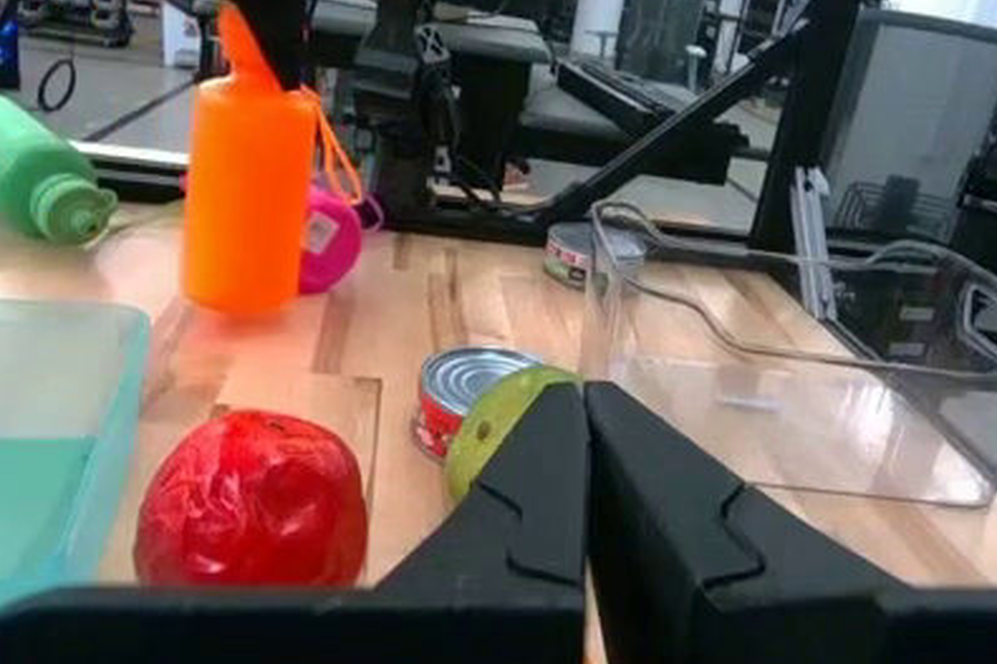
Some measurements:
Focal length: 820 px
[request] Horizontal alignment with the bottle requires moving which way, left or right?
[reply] left
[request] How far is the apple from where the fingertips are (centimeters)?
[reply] 19.7cm
